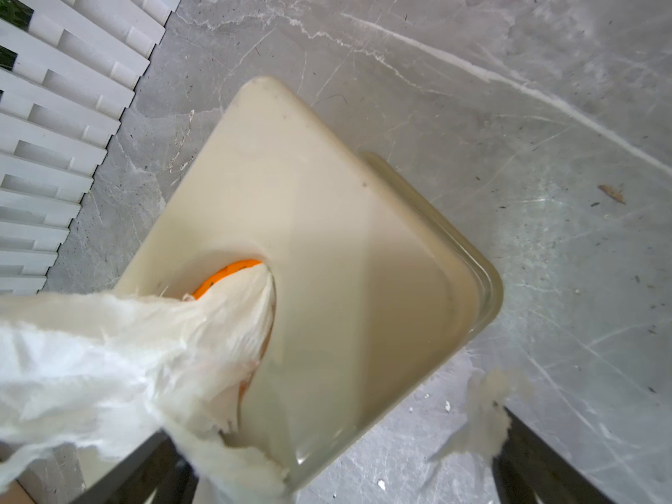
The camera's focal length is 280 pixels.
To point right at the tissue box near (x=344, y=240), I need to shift 0 millimetres to the right and 54 millimetres up.
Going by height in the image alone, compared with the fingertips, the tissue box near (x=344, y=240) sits higher.
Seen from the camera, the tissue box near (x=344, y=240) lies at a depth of 82 millimetres.
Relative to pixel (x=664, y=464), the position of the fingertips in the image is higher.
